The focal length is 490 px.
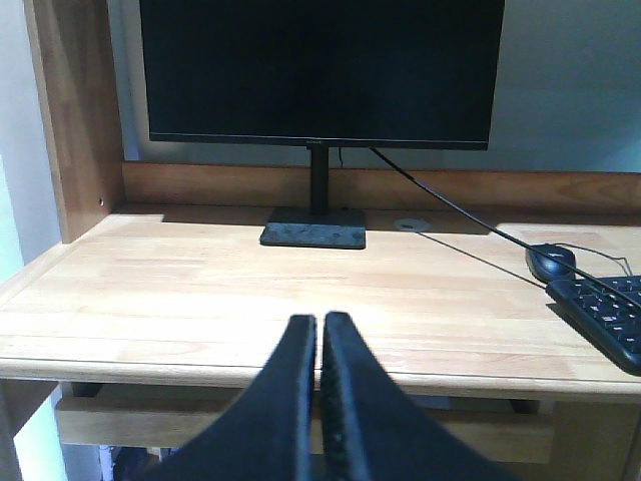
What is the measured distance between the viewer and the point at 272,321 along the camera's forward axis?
579 mm

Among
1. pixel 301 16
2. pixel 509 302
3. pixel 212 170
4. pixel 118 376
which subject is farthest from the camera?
pixel 212 170

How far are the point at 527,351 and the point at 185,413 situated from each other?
370mm

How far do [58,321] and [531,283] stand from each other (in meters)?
0.601

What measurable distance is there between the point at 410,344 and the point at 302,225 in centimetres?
35.6

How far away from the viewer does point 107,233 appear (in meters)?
0.816

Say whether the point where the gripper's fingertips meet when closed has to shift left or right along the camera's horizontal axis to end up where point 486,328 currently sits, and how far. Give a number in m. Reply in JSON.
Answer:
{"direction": "right", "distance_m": 0.193}

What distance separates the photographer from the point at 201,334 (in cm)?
55.1

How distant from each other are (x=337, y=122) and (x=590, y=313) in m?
0.436

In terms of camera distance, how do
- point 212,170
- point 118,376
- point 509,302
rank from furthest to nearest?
point 212,170
point 509,302
point 118,376

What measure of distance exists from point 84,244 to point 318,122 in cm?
41.1

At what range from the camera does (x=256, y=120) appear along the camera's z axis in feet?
2.559

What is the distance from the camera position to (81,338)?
0.537 meters

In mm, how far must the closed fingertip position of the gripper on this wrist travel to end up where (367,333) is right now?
453

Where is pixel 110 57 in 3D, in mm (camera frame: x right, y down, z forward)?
(-367, -292, 878)

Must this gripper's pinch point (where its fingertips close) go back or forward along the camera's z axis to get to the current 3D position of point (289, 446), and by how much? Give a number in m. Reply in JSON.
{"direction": "back", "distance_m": 0.055}

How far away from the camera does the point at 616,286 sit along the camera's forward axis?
2.001ft

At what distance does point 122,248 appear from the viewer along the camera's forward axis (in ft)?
2.509

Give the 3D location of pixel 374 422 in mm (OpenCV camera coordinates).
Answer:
(8, 29, 73)

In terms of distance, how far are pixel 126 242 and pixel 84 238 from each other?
7.1cm

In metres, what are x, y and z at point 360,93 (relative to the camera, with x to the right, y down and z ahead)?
(0.062, -0.199, 0.762)

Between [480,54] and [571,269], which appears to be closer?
[571,269]

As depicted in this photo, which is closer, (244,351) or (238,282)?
(244,351)

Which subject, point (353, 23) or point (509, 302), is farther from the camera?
point (353, 23)

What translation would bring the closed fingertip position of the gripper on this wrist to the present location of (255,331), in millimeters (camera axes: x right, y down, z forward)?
(-72, 92, 440)

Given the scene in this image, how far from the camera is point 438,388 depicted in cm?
49.0

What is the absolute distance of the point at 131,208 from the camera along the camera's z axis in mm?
935
